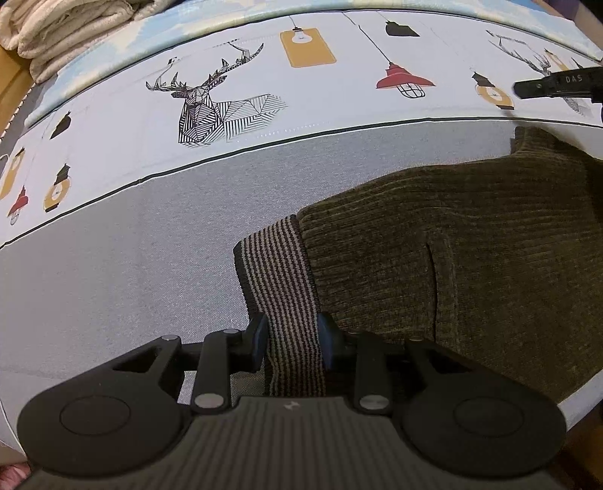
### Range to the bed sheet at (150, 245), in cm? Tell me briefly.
Somewhere near 23.5 cm.

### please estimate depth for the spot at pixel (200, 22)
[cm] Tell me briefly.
39.3 cm or so.

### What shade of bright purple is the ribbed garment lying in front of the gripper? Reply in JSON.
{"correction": "The ribbed garment is not bright purple; it is a dark olive-brown."}

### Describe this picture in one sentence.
A black gripper is positioned over the striped edge of a dark ribbed garment on a grey surface, with a white printed strip of fabric and another dark gripper tip beyond it.

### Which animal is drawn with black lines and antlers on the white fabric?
A deer

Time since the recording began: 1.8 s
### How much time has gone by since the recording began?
It has been 1.8 s since the recording began.

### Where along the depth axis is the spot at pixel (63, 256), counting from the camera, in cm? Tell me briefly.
About 24.8 cm from the camera.

